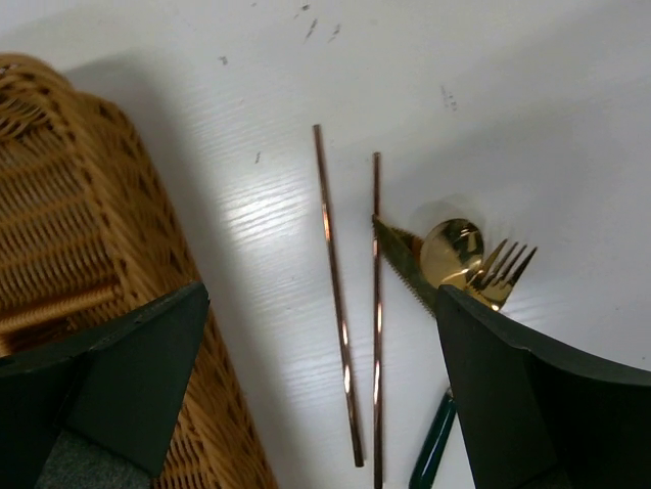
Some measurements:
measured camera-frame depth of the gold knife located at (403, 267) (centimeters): 23.8
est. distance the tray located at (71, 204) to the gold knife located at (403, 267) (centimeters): 21.4
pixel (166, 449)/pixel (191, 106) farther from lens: pixel (191, 106)
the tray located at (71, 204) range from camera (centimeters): 25.8
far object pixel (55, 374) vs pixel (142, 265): pixel (142, 265)
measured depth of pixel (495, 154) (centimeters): 22.8
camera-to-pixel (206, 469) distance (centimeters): 22.3
